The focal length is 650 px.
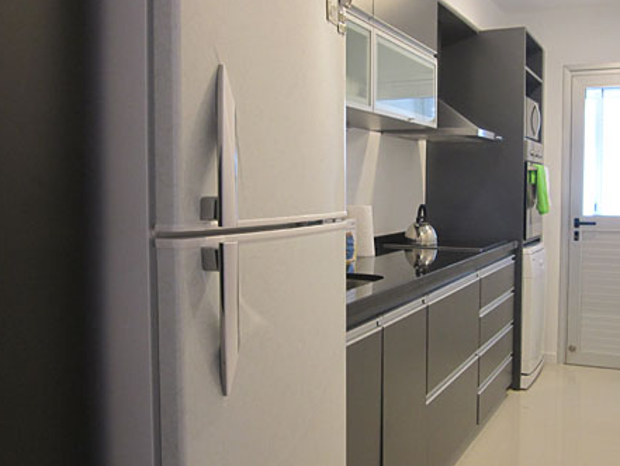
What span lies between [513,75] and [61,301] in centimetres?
371

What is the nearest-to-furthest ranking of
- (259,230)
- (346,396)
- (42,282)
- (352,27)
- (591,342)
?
(42,282) → (259,230) → (346,396) → (352,27) → (591,342)

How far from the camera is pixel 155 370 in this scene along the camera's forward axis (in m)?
1.14

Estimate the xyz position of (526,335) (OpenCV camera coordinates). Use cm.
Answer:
(145, 69, 431)

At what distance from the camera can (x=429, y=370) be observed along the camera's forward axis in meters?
2.55

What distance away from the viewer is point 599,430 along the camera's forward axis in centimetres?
365

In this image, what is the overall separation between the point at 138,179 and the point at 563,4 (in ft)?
15.4

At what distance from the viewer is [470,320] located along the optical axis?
3135mm

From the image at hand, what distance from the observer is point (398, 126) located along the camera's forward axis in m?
3.17

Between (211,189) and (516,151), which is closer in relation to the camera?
(211,189)

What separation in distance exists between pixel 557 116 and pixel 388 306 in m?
3.55

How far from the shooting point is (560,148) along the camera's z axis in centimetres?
498

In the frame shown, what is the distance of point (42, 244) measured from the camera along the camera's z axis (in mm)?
1045

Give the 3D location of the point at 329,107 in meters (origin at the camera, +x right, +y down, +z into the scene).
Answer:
(0.05, -0.30, 1.54)

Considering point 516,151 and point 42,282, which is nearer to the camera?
point 42,282

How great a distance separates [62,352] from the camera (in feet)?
3.60

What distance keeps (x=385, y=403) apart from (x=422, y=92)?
155 centimetres

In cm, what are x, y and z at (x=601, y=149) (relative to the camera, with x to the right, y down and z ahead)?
(224, -64, 489)

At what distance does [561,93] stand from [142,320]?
4.62 metres

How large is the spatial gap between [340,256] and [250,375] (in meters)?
0.45

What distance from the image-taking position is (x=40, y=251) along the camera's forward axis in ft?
3.41

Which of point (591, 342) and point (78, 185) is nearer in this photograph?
point (78, 185)

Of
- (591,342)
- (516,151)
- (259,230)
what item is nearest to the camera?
(259,230)
